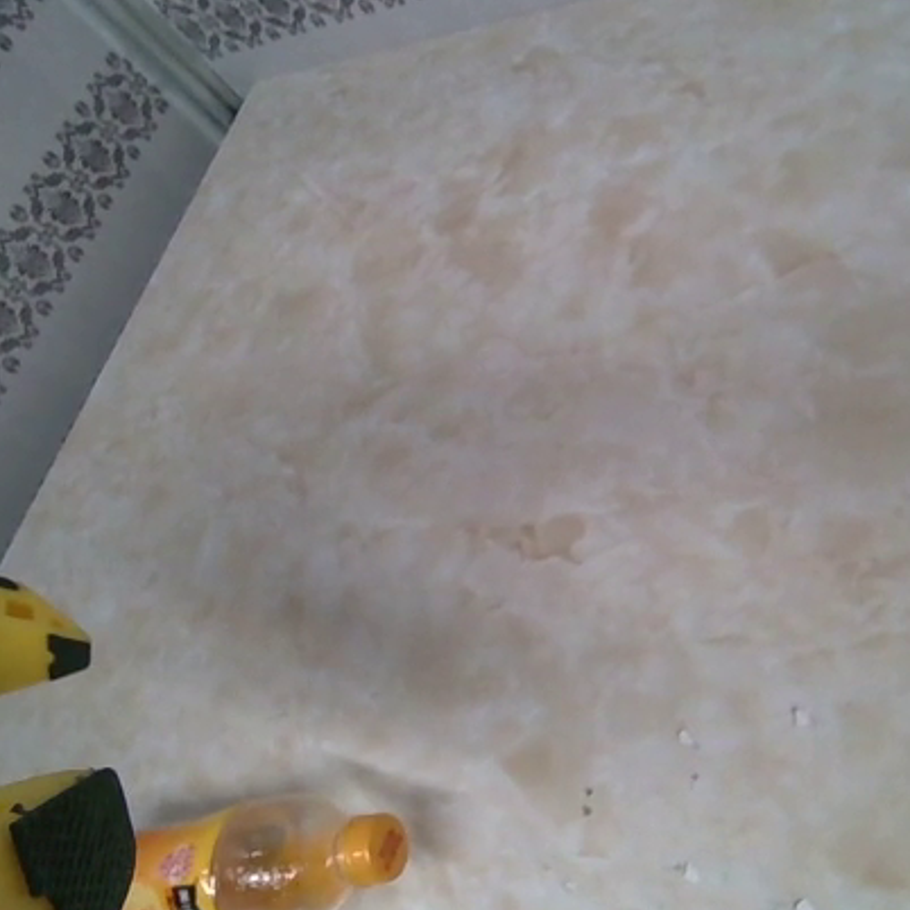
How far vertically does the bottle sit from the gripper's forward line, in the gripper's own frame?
26.4 centimetres down

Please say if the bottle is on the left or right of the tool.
left

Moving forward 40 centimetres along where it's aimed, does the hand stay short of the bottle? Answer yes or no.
no

